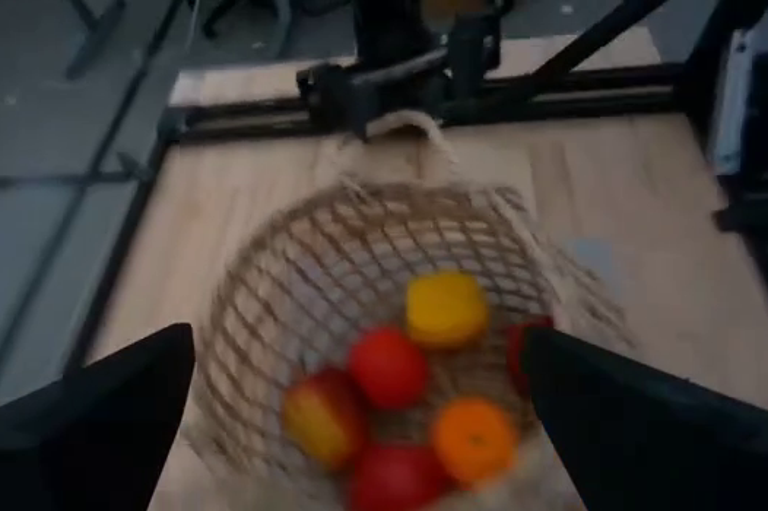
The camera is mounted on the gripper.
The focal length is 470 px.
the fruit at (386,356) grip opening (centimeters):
6.2
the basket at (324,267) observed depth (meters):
0.477
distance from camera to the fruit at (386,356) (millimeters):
422
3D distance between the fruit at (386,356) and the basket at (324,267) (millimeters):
111
